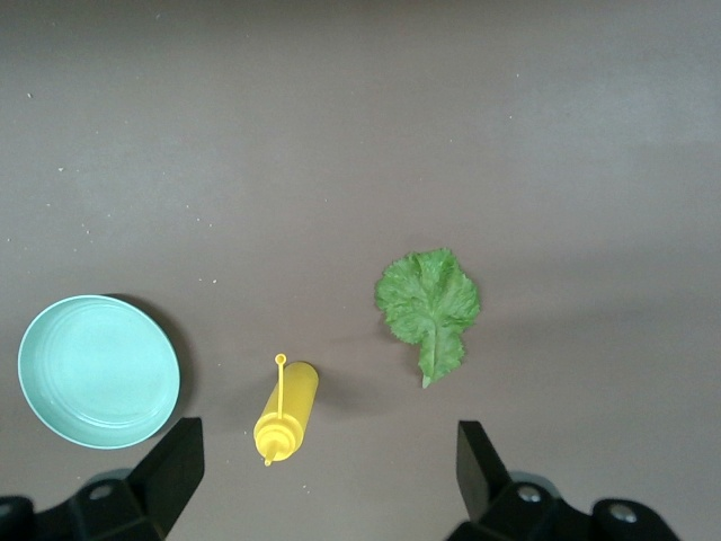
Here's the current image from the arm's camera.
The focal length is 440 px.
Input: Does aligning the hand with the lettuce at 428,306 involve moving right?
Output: Yes.
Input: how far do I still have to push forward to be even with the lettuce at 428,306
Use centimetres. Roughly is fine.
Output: Still 35 centimetres.
